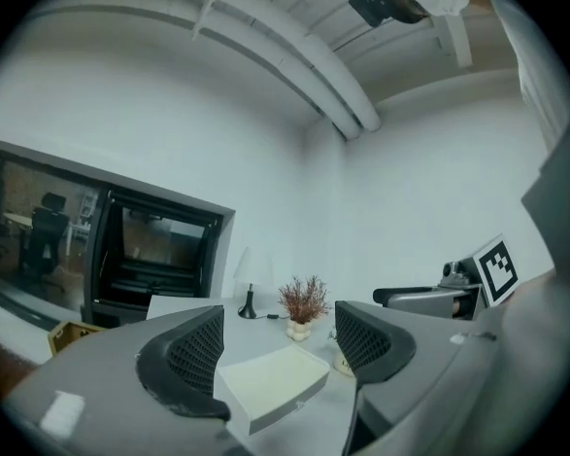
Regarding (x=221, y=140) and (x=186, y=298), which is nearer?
(x=186, y=298)

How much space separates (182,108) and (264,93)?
0.809 metres

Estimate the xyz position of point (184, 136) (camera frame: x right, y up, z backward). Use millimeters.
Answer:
(-643, 593, -727)

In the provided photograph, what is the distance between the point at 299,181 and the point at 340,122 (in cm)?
68.0

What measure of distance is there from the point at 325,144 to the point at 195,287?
1.825 m

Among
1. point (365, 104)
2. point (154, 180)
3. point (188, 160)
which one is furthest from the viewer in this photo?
point (365, 104)

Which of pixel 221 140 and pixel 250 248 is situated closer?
pixel 250 248

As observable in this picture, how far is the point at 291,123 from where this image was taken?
139.7 centimetres

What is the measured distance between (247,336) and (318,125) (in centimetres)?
182.9

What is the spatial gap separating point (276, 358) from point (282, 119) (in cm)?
178.0

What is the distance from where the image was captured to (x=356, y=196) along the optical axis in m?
1.161

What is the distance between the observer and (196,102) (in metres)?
0.759

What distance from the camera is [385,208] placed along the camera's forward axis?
978mm

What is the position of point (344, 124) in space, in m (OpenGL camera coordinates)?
(0.557, 0.948, -1.144)

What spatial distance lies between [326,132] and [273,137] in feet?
1.737

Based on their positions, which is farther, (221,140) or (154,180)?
(221,140)

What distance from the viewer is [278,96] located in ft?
3.740

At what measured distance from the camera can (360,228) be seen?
3.583 ft

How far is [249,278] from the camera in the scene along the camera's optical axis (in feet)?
2.100

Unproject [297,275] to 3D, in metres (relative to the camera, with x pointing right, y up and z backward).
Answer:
(0.107, -0.395, -1.180)

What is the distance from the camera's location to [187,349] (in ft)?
0.154

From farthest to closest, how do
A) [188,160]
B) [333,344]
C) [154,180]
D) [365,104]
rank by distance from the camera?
[365,104] → [188,160] → [154,180] → [333,344]

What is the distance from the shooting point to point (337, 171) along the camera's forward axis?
45.74 inches
